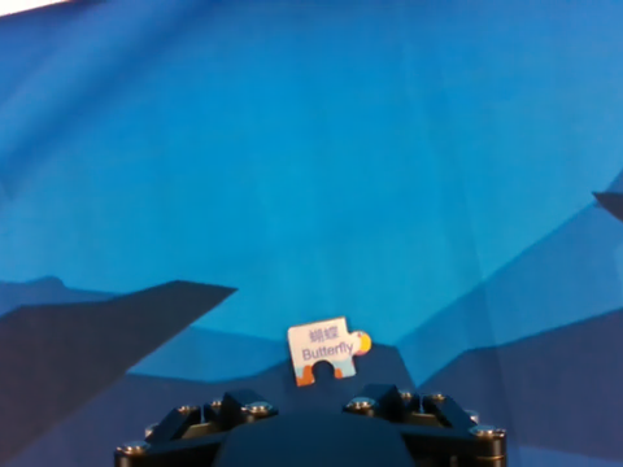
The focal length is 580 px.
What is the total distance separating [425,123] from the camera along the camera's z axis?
28.2cm

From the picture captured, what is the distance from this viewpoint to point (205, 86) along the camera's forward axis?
280 millimetres

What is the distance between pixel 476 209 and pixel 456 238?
0.056 ft

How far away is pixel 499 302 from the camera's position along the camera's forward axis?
289 mm

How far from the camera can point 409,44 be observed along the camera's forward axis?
0.279 m

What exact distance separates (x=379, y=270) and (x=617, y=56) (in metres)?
0.152

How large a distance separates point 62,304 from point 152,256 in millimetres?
50

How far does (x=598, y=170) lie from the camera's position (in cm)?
28.4

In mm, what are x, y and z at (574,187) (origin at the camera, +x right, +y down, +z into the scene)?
(127, -22, 285)

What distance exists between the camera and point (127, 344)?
0.290 metres

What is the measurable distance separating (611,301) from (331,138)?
0.160 meters

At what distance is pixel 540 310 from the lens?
0.290m

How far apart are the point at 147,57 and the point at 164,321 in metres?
0.126

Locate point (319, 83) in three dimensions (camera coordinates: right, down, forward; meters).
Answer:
(0.004, -0.071, 0.280)

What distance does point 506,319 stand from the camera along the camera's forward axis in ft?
0.952

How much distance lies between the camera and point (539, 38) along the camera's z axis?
27.9 cm

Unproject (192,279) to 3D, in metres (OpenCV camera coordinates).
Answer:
(-0.058, 0.023, 0.288)

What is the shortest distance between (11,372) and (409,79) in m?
0.241
